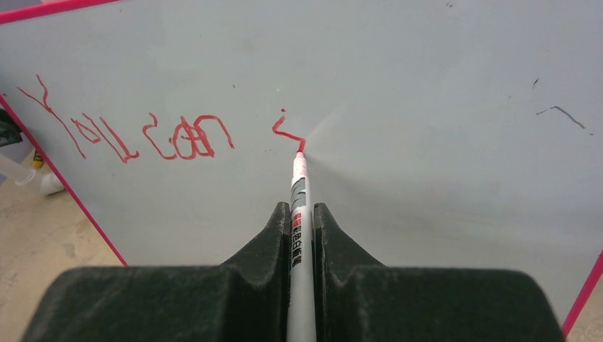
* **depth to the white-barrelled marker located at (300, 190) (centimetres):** 16
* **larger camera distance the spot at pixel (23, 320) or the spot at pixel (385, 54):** spot at pixel (23, 320)
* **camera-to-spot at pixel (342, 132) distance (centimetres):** 18
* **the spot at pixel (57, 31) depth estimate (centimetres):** 19
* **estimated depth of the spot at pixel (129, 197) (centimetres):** 27
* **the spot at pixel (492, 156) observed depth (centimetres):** 16
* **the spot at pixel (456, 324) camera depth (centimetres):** 3
